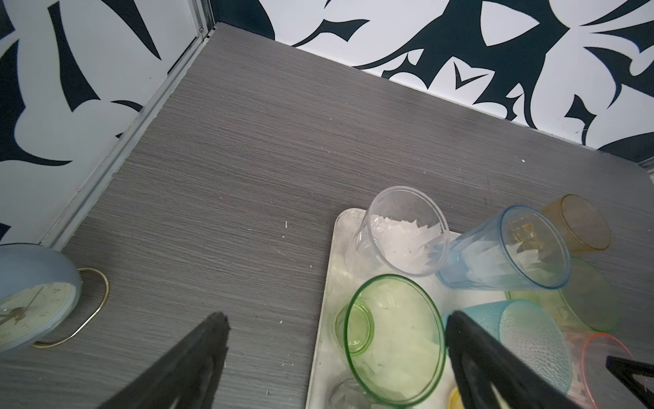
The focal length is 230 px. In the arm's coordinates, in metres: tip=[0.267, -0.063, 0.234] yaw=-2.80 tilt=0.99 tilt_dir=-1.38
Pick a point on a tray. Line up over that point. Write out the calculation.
Tray: pixel (330, 369)
Spot straight below the gripper: (294, 329)
Offset right in the image ≈ 0.044 m
Offset up in the image ≈ -0.039 m
Image right, in the arm's axes = (cos(yaw), sin(yaw)) = (cos(-2.80), sin(-2.80)) = (-0.942, -0.335)
Image up, in the arm's axes = (-sin(yaw), cos(yaw)) = (0.335, -0.942)
Move = offset right × image right + offset up × image up = 0.044 × (-0.942, -0.335) + (-0.039) × (0.335, -0.942) = (-0.055, 0.022) m
Target = tip + move = (0.267, -0.063) + (-0.055, 0.022) = (0.212, -0.041) m
Length of the move = √((-0.055)² + 0.022²) = 0.059 m
Lined up before the move (within 0.02 m)? 0.059 ≥ 0.02, so no
